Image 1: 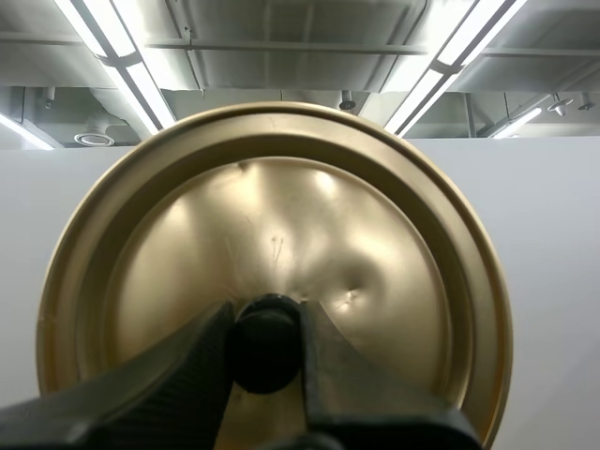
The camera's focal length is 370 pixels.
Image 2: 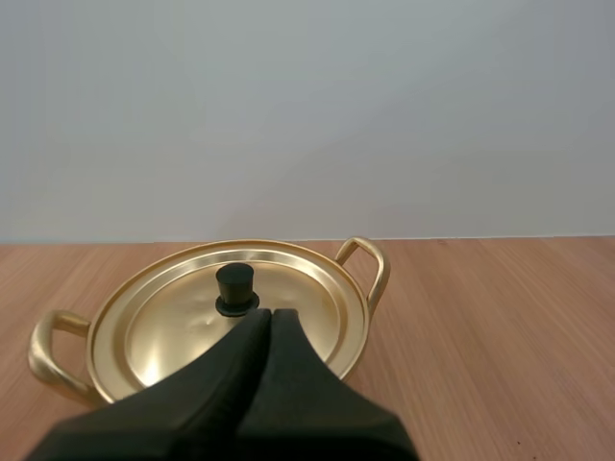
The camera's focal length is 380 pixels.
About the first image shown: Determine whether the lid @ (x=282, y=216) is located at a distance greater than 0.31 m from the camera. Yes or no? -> No
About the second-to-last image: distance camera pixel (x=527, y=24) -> It's 2.12 m away.
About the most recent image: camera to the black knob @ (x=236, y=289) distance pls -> I'd say 0.21 m.
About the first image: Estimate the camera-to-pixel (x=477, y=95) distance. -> 3.80 m from the camera.
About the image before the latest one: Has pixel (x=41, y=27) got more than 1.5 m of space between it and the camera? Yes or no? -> Yes
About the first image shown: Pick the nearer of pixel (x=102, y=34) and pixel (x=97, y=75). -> Looks like pixel (x=102, y=34).
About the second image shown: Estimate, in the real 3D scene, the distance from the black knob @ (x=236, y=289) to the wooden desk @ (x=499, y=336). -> Somewhere around 0.23 m.
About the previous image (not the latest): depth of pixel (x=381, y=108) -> About 3.15 m.
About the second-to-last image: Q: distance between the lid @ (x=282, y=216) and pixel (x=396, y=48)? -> roughly 2.42 m
